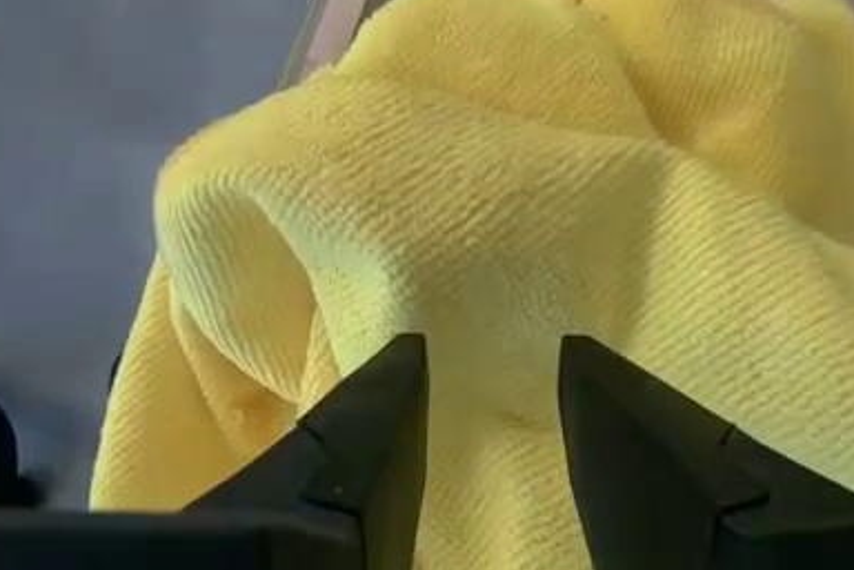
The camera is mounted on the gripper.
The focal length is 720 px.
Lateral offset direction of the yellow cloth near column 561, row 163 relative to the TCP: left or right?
Right, as far as I can tell.
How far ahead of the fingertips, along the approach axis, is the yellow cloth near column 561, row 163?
1.5 inches in the pointing direction.
